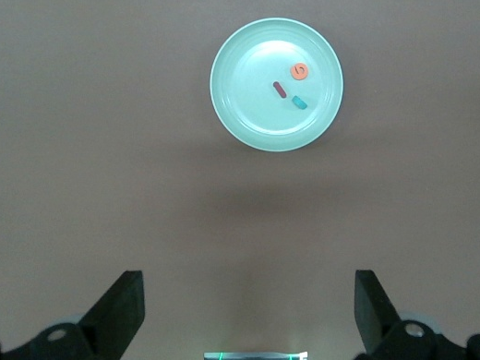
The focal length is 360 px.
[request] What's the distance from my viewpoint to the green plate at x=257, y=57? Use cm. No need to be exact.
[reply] 54 centimetres.
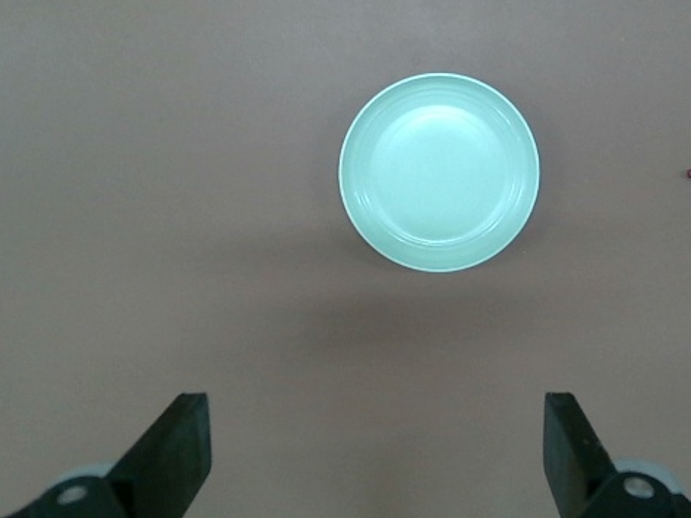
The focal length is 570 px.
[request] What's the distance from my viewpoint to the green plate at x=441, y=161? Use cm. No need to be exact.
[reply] 58 centimetres.
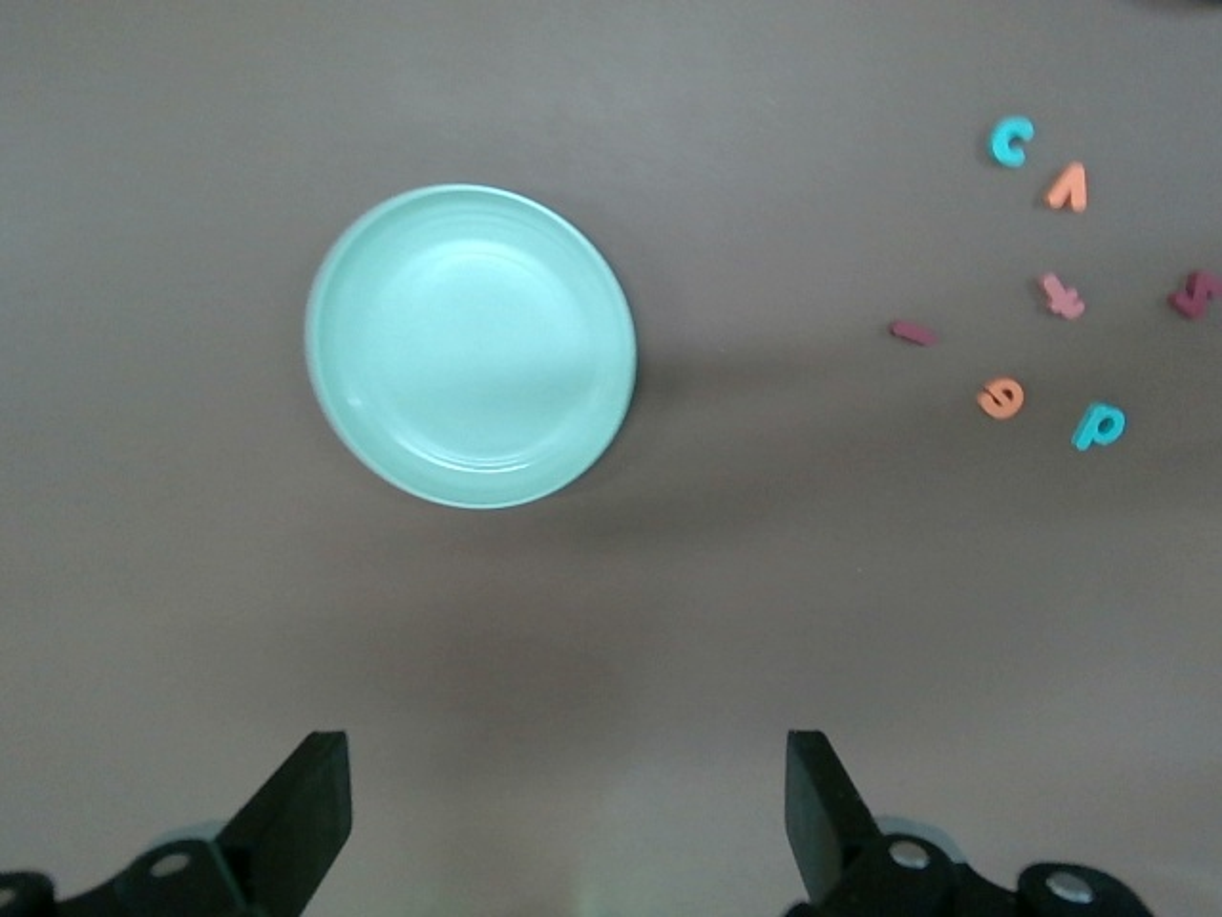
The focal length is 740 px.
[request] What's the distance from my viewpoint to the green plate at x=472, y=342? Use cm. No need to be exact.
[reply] 47 centimetres.
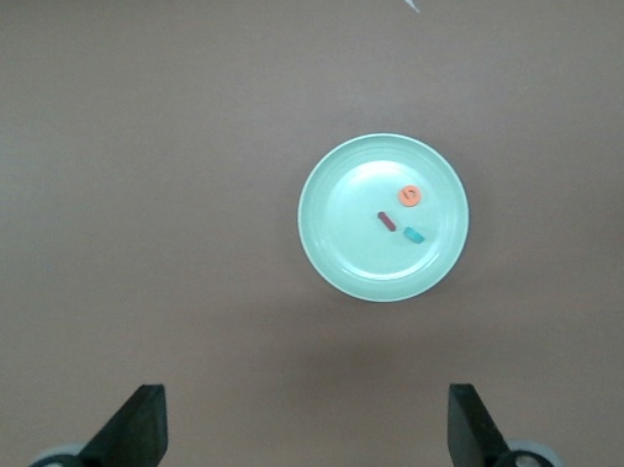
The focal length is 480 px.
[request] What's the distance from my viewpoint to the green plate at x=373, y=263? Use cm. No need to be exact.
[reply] 58 centimetres.
